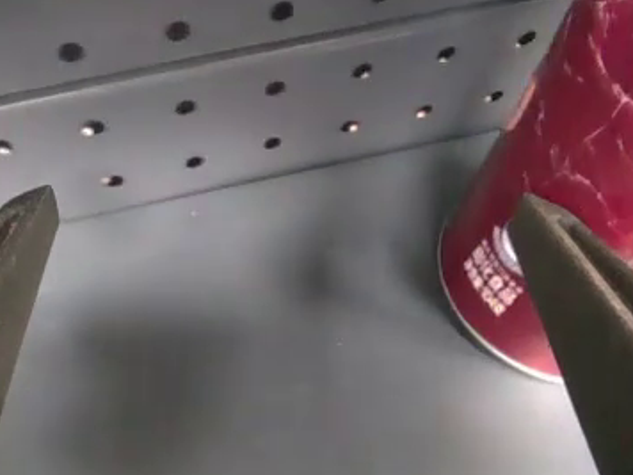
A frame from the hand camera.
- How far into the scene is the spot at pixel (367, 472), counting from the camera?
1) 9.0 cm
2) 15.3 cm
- 2
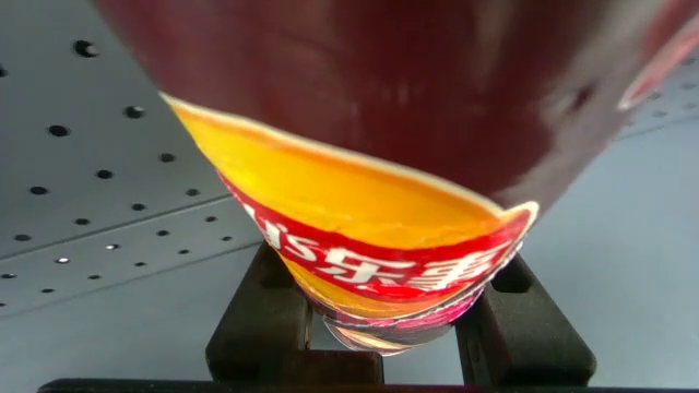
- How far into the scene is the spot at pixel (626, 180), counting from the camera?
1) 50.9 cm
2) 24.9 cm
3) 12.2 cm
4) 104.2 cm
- 2
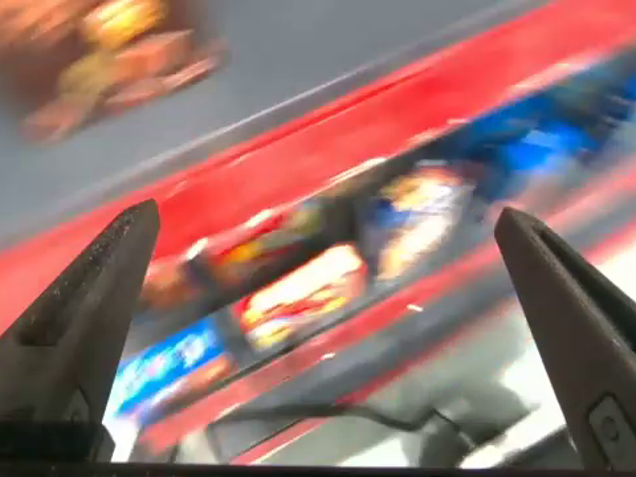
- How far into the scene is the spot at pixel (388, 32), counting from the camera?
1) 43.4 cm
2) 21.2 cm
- 2
